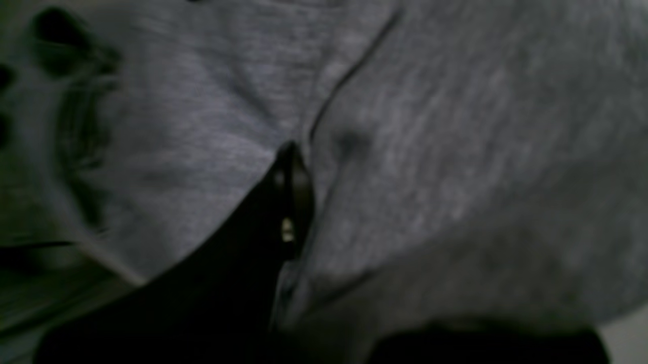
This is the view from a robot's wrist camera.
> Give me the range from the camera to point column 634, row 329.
85mm
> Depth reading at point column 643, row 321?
84mm
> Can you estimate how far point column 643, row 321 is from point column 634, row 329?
4mm
